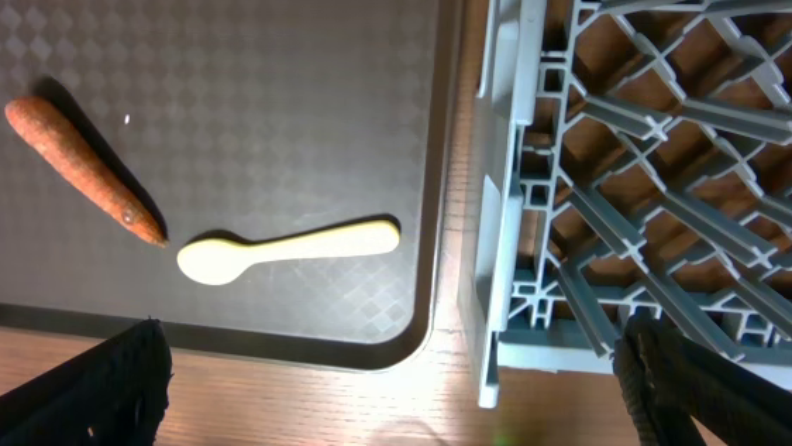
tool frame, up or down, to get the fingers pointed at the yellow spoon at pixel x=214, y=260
down
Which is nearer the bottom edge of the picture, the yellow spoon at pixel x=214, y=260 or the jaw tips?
the jaw tips
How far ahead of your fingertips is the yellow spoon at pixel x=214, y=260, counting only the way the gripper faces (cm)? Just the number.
19.8
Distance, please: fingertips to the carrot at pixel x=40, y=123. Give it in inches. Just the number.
11.6
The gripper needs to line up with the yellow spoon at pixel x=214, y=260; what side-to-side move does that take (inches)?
left: 4.7
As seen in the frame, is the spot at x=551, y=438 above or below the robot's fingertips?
below
